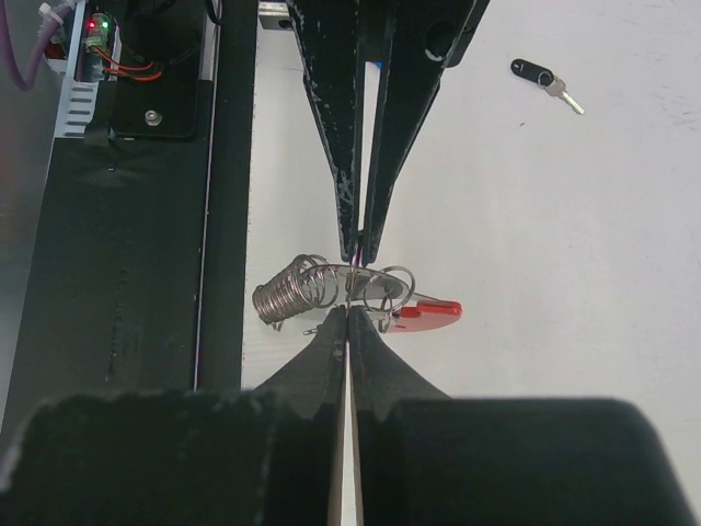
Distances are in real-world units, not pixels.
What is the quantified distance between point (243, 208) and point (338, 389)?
312 millimetres

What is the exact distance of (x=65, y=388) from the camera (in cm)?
31.1

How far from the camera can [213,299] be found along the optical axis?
0.348 metres

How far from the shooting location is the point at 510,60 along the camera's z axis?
0.454m

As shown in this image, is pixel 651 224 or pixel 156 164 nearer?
pixel 156 164

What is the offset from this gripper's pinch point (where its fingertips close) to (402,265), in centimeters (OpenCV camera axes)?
(4.6, -2.0, 22.9)

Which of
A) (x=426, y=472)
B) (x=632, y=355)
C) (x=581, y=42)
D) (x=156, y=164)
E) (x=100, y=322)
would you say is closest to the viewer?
(x=426, y=472)

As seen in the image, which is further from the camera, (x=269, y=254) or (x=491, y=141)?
(x=491, y=141)

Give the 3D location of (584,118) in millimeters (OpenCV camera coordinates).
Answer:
(247, -159, 449)

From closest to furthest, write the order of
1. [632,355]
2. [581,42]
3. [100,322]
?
1. [100,322]
2. [632,355]
3. [581,42]

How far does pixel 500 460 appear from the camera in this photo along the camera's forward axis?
0.030 m

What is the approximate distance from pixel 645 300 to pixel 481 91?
26.2 cm

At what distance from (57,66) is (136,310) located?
0.239 m

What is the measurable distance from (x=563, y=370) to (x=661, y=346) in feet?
0.345

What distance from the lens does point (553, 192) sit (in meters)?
0.420

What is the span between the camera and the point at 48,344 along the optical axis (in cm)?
31.6

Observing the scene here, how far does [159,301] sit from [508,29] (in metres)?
0.453

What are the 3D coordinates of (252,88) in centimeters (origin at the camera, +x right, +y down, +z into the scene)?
(-9.4, -17.0, 40.2)

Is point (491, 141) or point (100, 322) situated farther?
point (491, 141)

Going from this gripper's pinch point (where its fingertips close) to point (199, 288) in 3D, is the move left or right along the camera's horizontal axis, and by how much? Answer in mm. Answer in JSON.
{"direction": "left", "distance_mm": 122}

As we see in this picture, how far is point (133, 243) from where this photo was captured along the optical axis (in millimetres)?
344

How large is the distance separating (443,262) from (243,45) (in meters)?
0.284

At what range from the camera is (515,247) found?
39.9cm

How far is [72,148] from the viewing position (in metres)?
0.355

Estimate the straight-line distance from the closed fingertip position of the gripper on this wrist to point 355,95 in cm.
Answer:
7.2

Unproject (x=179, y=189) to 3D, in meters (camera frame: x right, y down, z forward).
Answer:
(-0.147, -0.068, 0.362)

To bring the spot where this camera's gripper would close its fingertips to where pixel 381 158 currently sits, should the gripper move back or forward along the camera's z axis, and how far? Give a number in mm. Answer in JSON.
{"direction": "back", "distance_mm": 19}
